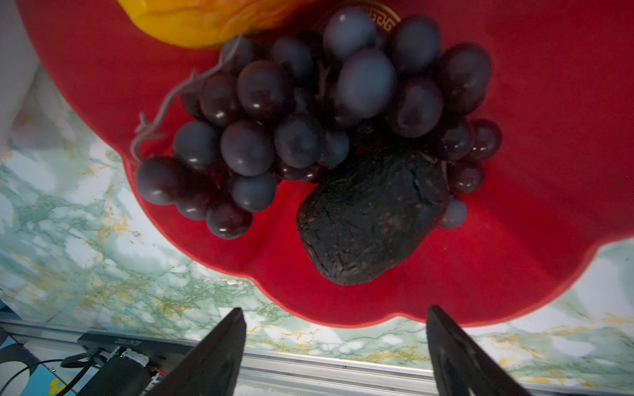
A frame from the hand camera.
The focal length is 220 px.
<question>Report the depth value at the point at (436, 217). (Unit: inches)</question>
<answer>3.4 inches</answer>
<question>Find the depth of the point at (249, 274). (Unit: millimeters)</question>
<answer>132 millimeters</answer>
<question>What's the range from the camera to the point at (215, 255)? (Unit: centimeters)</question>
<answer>12.9 centimeters</answer>
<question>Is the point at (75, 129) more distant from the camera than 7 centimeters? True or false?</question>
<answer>true</answer>
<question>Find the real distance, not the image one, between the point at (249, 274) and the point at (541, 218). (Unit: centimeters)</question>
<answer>15.1 centimeters</answer>
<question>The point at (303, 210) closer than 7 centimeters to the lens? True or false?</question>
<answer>false</answer>
